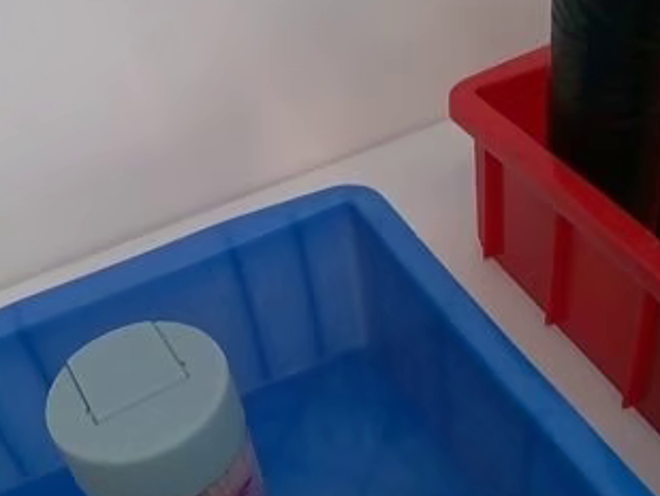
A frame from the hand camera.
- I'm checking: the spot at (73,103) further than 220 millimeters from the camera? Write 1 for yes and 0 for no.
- 1
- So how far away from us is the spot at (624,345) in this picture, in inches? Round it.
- 11 inches
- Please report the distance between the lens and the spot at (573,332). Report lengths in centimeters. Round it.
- 32 centimeters
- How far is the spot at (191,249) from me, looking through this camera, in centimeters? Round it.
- 28 centimeters
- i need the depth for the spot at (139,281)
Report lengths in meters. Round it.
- 0.27 meters
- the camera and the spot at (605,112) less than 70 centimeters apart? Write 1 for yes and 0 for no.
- 1
